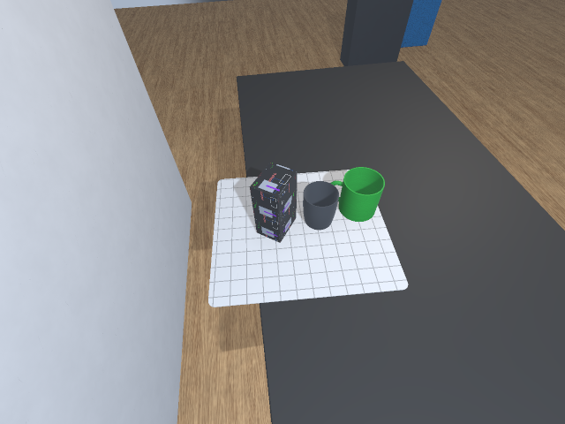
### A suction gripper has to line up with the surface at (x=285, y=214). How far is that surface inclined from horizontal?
90 deg

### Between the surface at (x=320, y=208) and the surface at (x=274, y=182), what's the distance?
114 mm

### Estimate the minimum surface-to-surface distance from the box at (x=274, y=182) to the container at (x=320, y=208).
14 mm

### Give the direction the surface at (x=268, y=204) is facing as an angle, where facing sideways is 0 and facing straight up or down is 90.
0 deg

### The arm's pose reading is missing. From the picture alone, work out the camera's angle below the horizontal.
51 deg

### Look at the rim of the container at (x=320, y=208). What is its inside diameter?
72 mm

